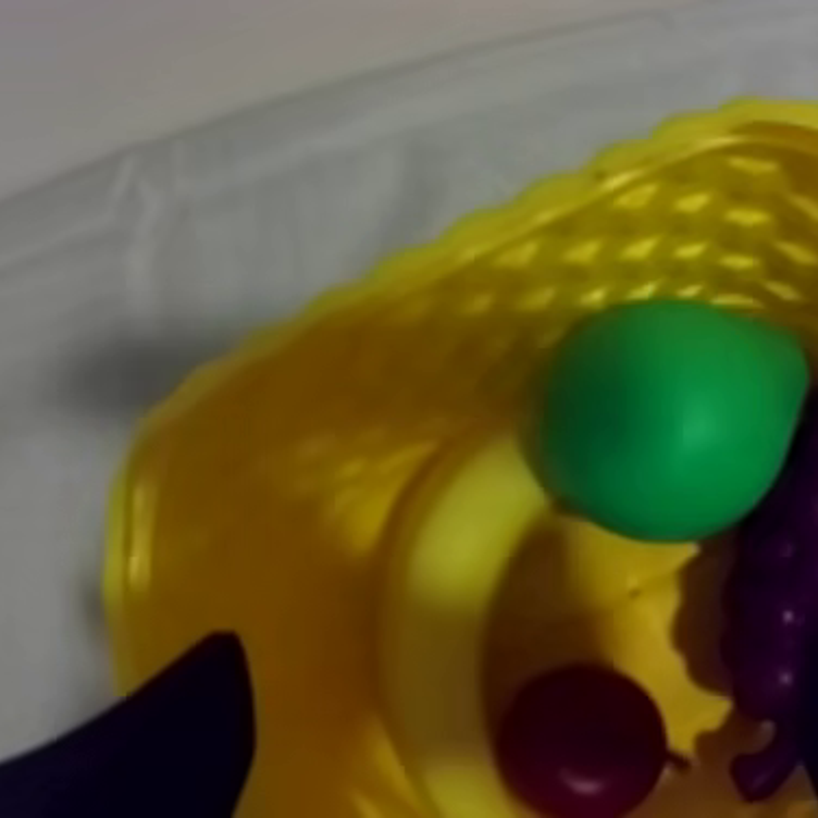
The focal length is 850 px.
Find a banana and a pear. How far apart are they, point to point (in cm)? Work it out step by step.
Banana: at (440, 588), depth ≈ 24.2 cm
Pear: at (668, 418), depth ≈ 20.6 cm
Offset across the image ≈ 7.7 cm
Depth offset = 24.2 − 20.6 = 3.6 cm
Total distance = √(offset across the image² + depth offset²) = √(7.7² + 3.6²) = 8.5 cm
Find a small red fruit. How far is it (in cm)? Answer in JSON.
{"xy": [584, 740], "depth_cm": 22.6}
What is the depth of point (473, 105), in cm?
29.4
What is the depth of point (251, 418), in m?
0.192
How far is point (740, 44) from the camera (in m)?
0.287
